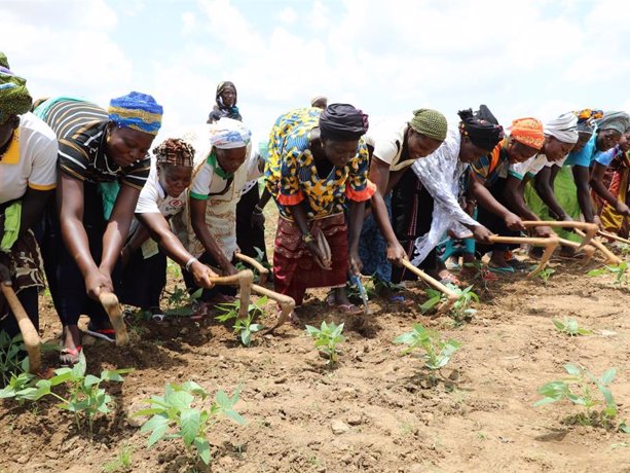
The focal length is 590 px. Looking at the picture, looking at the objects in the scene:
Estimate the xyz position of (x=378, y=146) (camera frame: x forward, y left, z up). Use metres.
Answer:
(3.81, -0.41, 0.58)

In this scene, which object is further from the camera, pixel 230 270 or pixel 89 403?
pixel 230 270

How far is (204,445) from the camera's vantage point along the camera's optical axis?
1911 mm

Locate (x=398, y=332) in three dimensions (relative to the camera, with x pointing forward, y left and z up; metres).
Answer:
(3.46, -0.49, -0.56)

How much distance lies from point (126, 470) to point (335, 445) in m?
0.73

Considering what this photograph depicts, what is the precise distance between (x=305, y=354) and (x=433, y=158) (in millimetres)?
1736

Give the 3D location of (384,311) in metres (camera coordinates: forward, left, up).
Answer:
(3.94, -0.46, -0.49)

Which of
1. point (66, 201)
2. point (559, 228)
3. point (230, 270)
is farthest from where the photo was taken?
point (559, 228)

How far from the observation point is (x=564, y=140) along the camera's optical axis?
4757 millimetres

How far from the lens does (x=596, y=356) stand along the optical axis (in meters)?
3.14

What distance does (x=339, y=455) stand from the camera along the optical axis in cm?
210

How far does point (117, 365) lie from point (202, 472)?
41.0 inches

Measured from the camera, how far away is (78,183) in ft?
8.77

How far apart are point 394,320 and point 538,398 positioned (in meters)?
1.22

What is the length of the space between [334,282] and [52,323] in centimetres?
180

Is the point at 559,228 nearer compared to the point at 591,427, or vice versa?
the point at 591,427

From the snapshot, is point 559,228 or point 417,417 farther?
point 559,228

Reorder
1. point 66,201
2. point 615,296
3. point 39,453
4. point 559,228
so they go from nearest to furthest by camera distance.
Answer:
point 39,453 < point 66,201 < point 615,296 < point 559,228

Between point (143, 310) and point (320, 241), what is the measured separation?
1.15 meters

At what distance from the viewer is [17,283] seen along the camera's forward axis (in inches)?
106

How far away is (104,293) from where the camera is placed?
2.41 m

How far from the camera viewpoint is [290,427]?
227cm

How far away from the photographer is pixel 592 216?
5.61m
